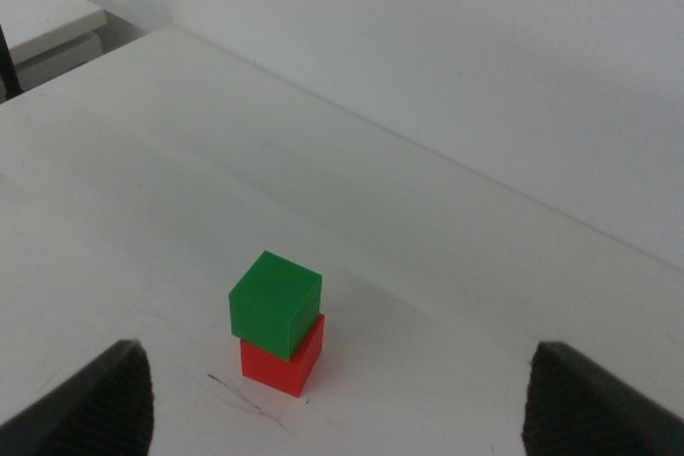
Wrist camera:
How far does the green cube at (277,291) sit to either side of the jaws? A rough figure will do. 1 in to the left
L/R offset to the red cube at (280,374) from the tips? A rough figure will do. 1 in to the left
